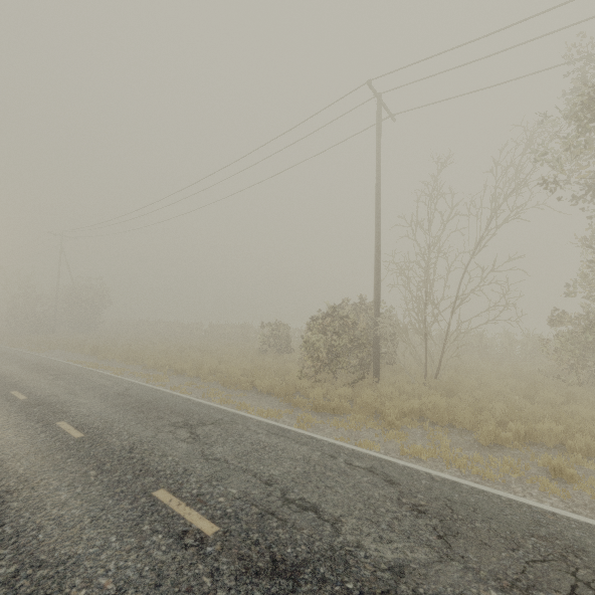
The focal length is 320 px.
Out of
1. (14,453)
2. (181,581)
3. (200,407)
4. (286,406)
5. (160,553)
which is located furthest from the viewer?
(286,406)

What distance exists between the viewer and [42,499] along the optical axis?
4.93 metres

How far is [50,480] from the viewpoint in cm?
544

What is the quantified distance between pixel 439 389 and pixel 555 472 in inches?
212

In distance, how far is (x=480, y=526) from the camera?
4380 mm

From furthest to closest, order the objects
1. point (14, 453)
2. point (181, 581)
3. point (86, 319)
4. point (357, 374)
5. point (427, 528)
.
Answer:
point (86, 319), point (357, 374), point (14, 453), point (427, 528), point (181, 581)

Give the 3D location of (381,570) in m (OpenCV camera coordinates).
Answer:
(0.94, 3.08, 3.58)

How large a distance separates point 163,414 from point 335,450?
5.02 meters

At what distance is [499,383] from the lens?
1227cm

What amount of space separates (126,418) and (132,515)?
455 centimetres

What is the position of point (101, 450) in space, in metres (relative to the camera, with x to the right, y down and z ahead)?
(-4.08, 3.20, 6.56)

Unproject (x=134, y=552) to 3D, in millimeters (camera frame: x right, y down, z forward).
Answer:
(-1993, 3117, 3844)

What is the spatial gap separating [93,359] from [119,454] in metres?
16.3

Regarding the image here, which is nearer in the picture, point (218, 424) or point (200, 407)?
point (218, 424)

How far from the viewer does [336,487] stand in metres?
5.26

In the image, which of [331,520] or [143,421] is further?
[143,421]

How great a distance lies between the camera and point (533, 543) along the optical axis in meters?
4.07

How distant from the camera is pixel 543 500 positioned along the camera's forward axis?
5.29m

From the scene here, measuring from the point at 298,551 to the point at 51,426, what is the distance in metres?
7.37

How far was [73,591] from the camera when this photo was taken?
10.9 feet

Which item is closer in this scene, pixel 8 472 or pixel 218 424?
pixel 8 472
